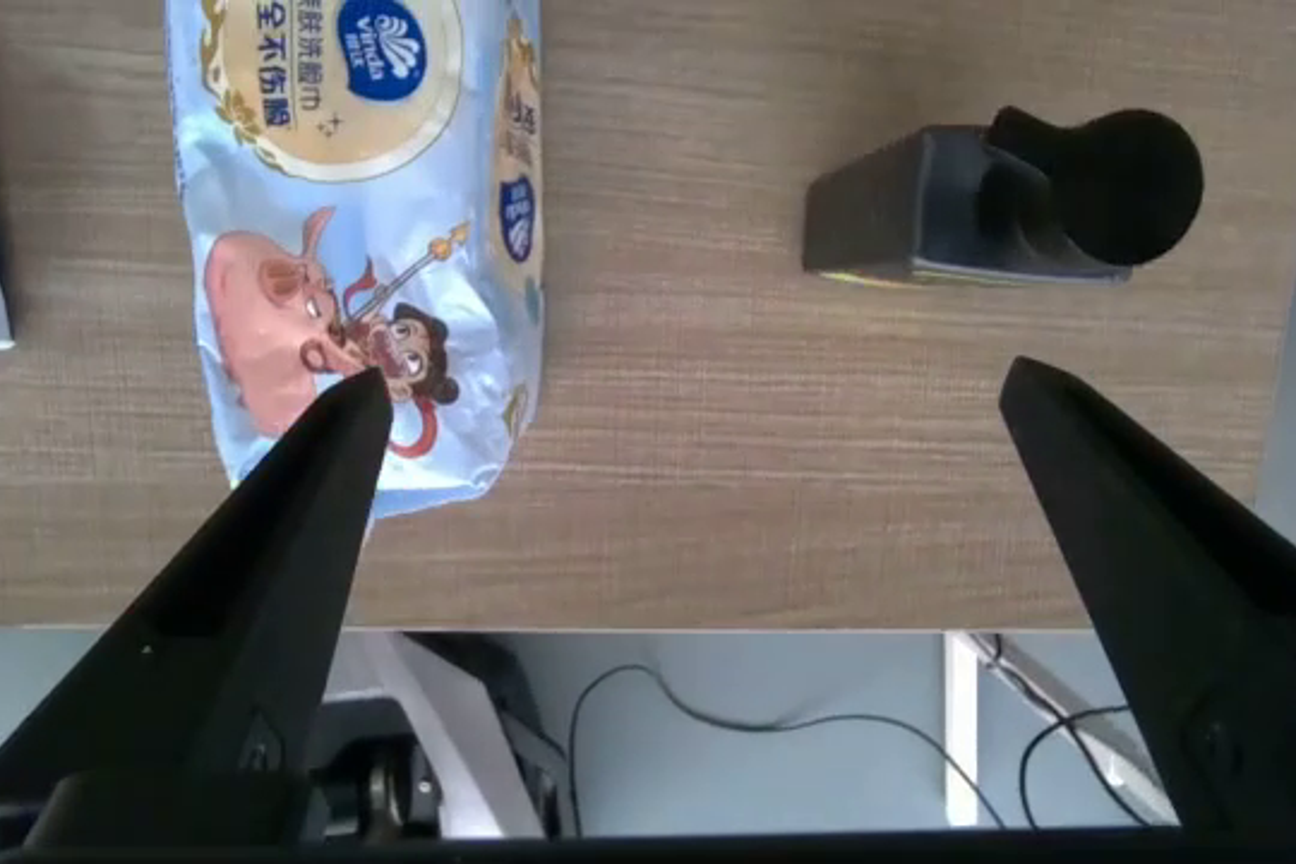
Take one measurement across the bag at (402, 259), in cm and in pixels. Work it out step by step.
Real span ≈ 8.0 cm
Edges: (195, 259), (541, 259)
Span in the image = 541 − 195 = 346 px
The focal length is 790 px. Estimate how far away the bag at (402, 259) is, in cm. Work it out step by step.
Depth = focal length × real span / span in the image = 790 × 8.0 / 346 = 18.3 cm
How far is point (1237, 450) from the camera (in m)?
0.315
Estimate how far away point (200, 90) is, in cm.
17.1
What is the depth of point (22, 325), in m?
0.275
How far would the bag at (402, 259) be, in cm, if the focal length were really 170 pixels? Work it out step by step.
Depth = focal length × real span / span in the image = 170 × 8.0 / 346 = 3.9 cm
